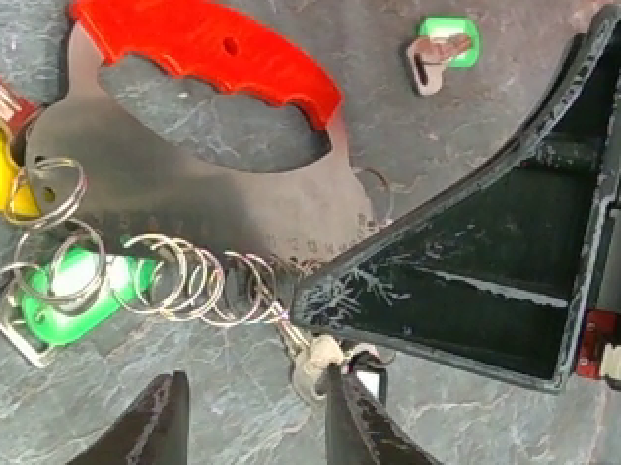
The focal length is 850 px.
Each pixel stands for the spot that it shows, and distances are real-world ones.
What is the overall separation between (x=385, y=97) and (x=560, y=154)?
5.59 inches

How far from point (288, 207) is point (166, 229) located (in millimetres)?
55

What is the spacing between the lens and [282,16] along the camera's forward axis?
1.036ft

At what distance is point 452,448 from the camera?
0.365m

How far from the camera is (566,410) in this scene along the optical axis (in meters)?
0.447

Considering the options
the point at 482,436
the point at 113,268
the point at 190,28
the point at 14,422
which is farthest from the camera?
the point at 482,436

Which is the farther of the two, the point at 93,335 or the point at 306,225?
the point at 306,225

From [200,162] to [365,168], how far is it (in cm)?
9.4

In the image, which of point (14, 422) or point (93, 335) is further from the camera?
point (93, 335)

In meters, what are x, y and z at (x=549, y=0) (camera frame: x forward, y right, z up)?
(0.490, 0.132, 0.128)

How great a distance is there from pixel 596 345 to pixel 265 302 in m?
0.107

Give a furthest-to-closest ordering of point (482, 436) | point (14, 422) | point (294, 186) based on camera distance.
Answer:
point (482, 436), point (294, 186), point (14, 422)

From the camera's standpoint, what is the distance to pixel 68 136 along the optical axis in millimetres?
229

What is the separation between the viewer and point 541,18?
47.9 centimetres

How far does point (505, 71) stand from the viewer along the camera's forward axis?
44.0 cm

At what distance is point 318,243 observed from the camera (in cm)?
30.2

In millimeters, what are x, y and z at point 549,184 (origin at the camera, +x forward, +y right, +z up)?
(230, 63, 12)

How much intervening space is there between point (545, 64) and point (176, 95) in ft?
0.879

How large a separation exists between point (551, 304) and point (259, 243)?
0.097 meters

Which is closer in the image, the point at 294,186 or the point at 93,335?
the point at 93,335

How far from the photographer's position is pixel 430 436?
354 millimetres

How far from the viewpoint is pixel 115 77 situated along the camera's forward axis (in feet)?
0.838

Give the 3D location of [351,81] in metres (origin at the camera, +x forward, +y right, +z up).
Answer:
(0.343, 0.016, 0.059)
